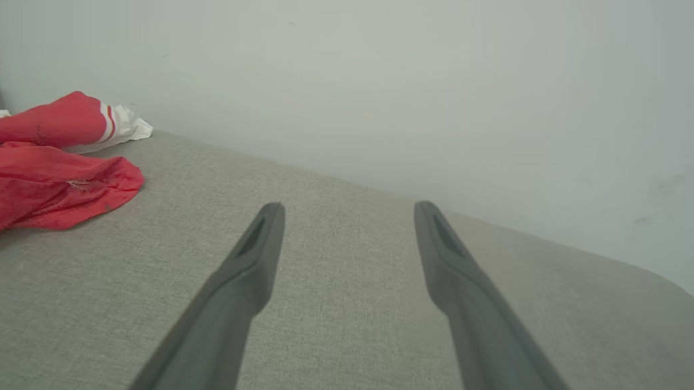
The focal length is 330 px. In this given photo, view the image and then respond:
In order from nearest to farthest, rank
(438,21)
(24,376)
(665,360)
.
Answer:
(24,376) < (665,360) < (438,21)

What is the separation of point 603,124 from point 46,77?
1.057m

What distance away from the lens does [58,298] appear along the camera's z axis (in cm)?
22.4

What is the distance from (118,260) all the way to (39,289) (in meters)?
0.050

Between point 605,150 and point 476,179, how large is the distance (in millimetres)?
261

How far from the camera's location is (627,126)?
1.954ft

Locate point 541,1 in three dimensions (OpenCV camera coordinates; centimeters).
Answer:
(31.2, -31.3, 49.8)

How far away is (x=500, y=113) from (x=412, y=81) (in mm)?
178

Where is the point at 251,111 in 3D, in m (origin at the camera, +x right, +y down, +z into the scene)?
(-0.179, -0.156, 0.617)

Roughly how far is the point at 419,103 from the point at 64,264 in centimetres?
53.5

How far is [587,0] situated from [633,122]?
25.9cm

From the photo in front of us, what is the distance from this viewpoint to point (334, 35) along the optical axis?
0.542 meters

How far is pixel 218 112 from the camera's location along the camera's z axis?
2.042 feet

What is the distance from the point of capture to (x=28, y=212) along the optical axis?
247 millimetres

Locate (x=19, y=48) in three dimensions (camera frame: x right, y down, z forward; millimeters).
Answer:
(-595, -266, 580)

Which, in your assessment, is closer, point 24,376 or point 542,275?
point 24,376

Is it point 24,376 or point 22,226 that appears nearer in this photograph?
point 24,376

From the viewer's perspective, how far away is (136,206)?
0.312m

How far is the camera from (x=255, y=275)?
8.1cm

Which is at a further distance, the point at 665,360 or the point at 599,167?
the point at 599,167

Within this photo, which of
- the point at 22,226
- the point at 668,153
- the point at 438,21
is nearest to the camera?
the point at 22,226

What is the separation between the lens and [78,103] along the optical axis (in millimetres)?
347

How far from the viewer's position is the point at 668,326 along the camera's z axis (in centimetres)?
40.1
